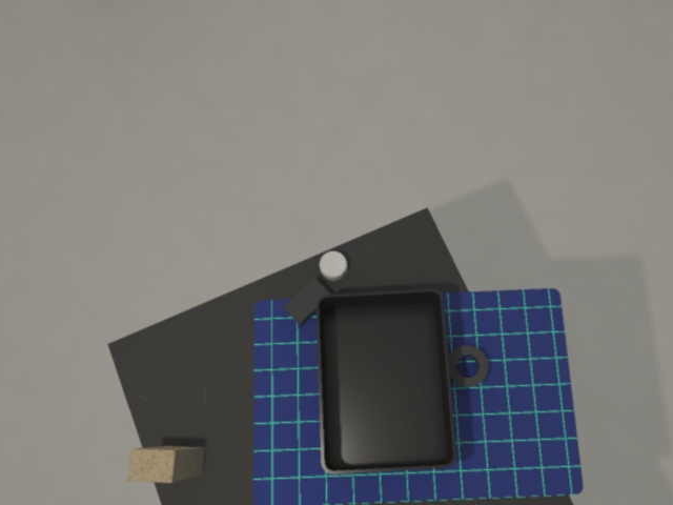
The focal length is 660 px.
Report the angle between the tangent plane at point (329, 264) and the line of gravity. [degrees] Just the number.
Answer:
90
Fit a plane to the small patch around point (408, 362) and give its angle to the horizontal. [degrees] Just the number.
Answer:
0
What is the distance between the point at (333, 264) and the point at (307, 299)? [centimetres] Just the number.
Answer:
6
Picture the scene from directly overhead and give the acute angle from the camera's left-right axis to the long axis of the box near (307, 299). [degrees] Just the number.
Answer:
43
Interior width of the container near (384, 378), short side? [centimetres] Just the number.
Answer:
16
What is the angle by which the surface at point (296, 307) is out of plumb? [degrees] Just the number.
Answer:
90
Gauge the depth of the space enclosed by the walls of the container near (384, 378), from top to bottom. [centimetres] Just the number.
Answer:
8
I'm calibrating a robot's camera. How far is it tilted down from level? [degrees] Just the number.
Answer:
74
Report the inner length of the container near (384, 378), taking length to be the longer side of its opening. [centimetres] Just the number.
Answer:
22
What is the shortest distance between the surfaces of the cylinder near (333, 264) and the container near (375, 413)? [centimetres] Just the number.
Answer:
4
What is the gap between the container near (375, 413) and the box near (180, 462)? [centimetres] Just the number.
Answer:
17
